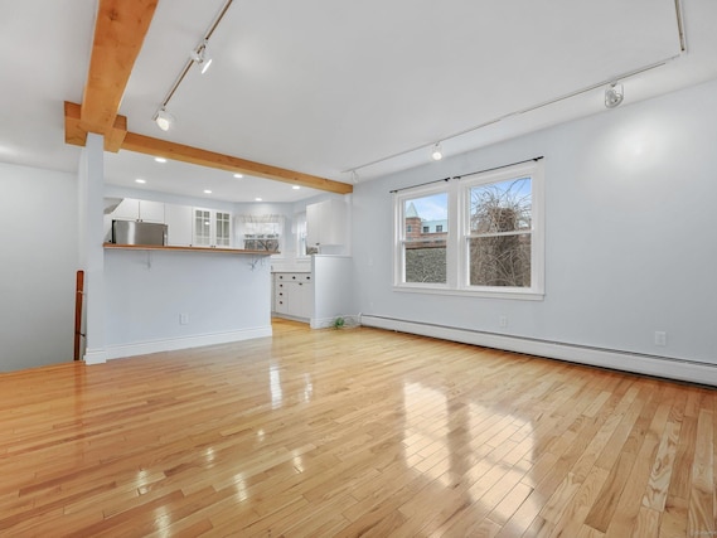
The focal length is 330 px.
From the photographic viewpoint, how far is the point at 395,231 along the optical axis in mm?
5312

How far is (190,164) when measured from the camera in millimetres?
4690

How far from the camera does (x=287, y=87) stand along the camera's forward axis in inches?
111

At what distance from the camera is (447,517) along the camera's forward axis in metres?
1.30

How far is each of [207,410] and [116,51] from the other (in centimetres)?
245

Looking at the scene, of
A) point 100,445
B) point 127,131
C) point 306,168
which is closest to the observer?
point 100,445

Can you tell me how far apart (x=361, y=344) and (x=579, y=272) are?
8.63 feet

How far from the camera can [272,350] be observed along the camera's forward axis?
158 inches

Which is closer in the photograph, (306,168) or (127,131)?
(127,131)

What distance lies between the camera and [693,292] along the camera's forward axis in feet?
9.54

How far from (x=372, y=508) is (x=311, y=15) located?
2654mm

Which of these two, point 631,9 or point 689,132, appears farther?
point 689,132

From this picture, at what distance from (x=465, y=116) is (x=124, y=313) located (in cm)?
429

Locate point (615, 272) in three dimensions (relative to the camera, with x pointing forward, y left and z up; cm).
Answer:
(328, -253, -4)

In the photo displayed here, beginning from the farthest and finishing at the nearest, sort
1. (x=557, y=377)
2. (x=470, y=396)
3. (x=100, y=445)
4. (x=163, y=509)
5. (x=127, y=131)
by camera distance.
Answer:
(x=127, y=131)
(x=557, y=377)
(x=470, y=396)
(x=100, y=445)
(x=163, y=509)

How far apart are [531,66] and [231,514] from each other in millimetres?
3379

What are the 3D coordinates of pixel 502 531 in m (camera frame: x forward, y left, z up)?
(1.23, -0.53, -0.97)

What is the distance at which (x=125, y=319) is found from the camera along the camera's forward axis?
3693 millimetres

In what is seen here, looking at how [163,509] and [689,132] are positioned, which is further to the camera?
[689,132]

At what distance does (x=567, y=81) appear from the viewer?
277 centimetres

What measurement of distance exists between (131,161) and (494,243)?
5136 millimetres

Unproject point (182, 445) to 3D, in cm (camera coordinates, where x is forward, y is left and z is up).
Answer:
(182, 99, -99)

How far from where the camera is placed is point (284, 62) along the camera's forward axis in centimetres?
247
